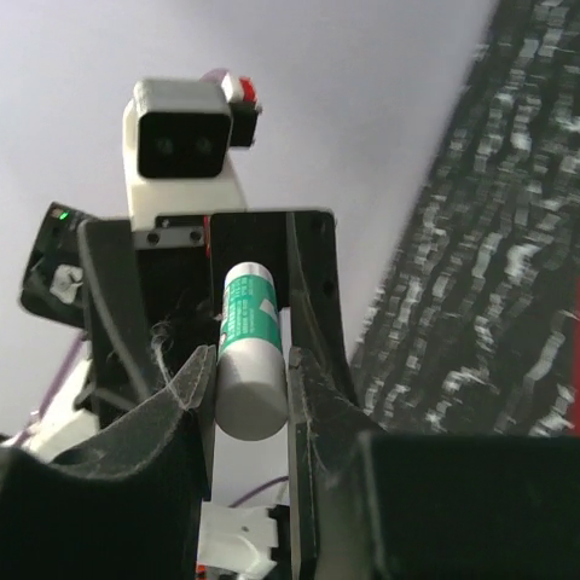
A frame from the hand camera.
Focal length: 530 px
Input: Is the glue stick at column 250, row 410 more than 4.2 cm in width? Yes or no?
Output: no
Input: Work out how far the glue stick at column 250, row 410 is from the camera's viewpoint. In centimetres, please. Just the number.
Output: 13.4
